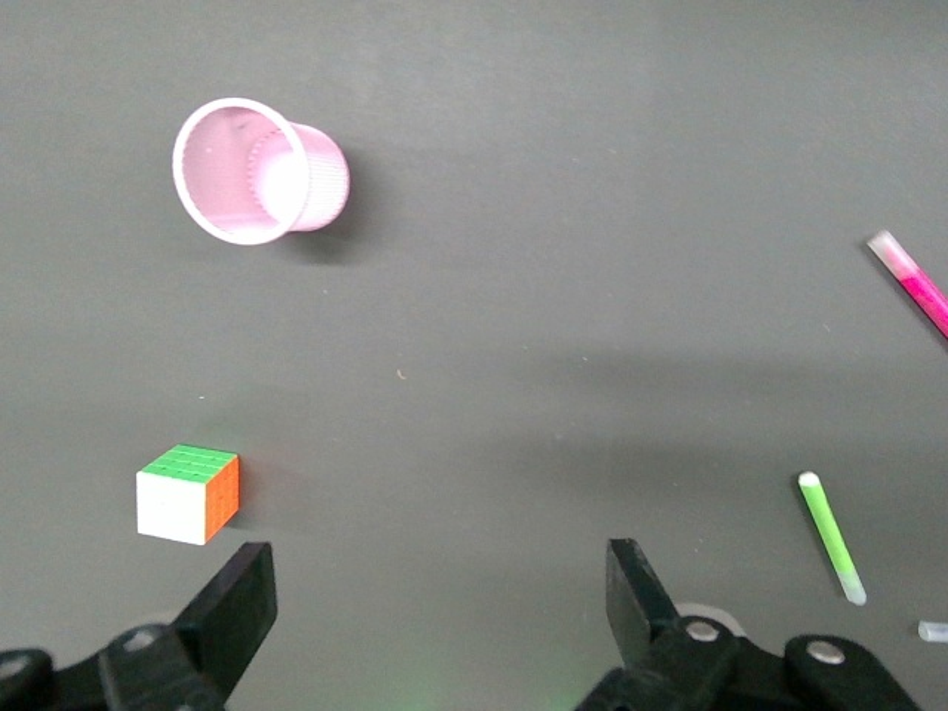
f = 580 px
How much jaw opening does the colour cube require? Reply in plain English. About 8.5cm.
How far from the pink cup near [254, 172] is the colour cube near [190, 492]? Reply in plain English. Just about 26.4cm.
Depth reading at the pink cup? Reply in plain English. Close to 43.1cm.
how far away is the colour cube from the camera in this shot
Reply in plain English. Looks like 47.4cm.
